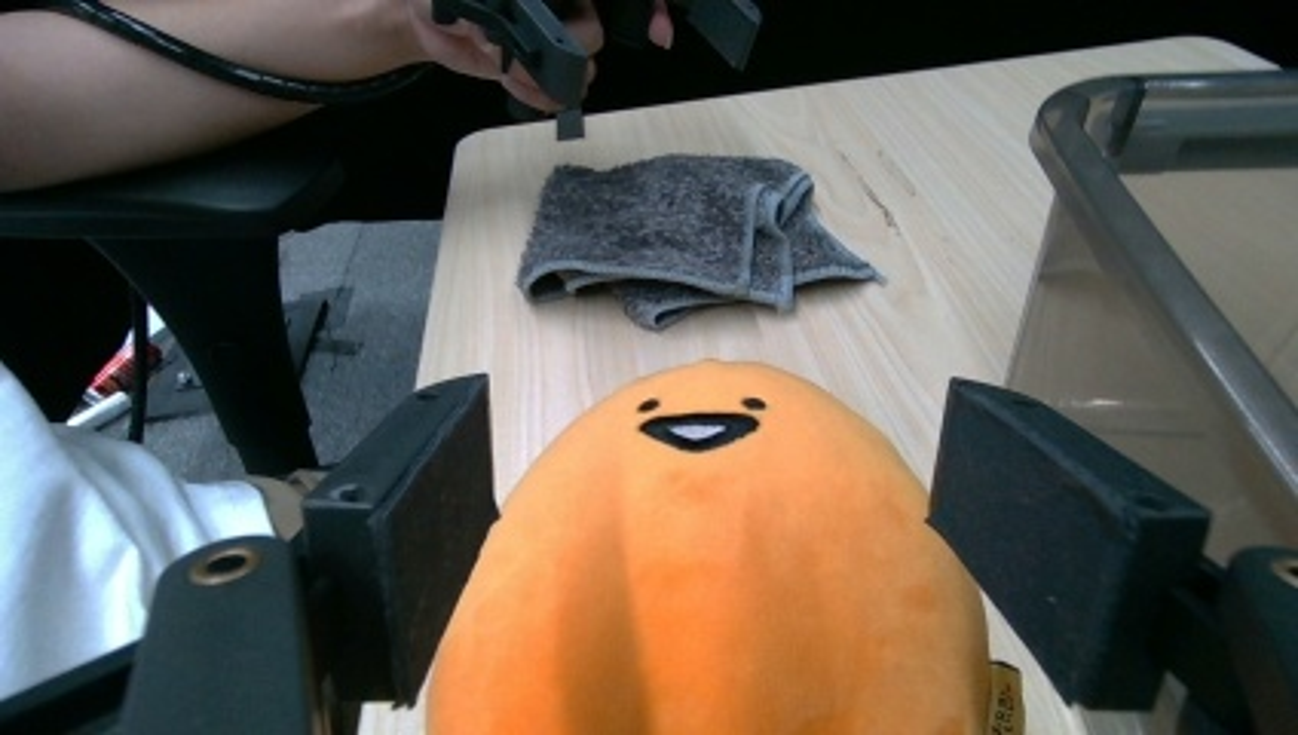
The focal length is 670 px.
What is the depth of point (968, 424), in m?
0.090
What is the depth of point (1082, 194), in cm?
16.4
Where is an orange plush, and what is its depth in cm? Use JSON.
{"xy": [717, 589], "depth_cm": 12.7}
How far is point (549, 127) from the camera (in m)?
0.507
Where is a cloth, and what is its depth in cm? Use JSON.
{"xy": [690, 231], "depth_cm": 33.7}
